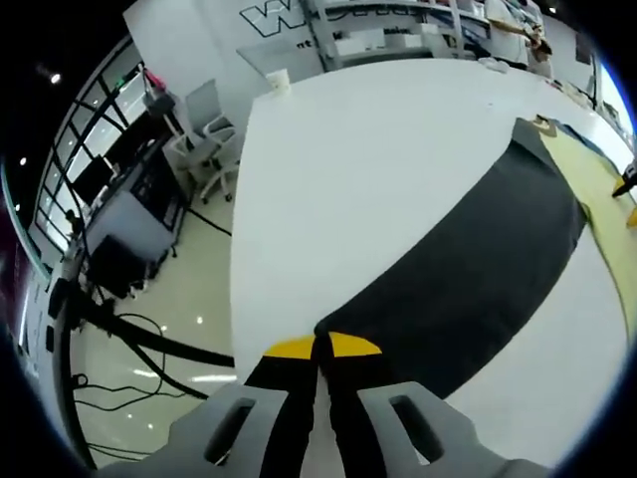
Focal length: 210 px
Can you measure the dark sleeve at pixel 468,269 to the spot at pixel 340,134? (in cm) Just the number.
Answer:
23.8
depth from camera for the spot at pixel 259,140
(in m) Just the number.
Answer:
0.342
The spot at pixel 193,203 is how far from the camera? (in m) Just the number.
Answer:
1.882
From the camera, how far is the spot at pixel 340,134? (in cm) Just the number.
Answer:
27.1
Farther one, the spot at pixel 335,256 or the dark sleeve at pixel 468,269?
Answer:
spot at pixel 335,256
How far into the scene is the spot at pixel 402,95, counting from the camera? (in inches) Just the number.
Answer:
12.8
